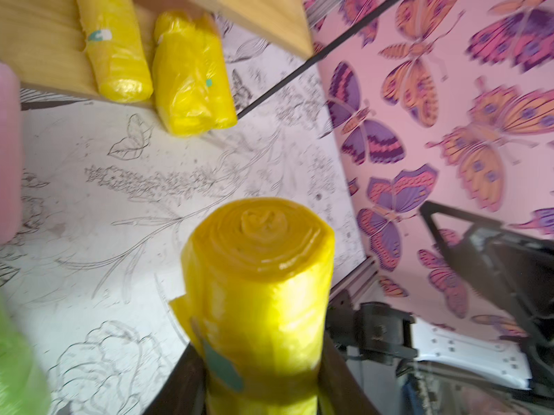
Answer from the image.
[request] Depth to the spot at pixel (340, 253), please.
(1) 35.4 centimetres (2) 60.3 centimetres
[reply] (2) 60.3 centimetres
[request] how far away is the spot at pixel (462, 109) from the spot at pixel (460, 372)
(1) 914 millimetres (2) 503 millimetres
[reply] (2) 503 millimetres
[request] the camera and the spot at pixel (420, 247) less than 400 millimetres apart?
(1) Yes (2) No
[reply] (2) No
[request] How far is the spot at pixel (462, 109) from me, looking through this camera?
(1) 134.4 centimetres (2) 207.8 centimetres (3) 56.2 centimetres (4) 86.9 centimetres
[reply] (3) 56.2 centimetres
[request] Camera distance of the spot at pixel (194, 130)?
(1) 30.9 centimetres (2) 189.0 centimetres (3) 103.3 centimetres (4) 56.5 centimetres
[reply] (1) 30.9 centimetres
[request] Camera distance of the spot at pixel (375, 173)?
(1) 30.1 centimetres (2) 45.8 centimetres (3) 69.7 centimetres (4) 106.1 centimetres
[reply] (3) 69.7 centimetres
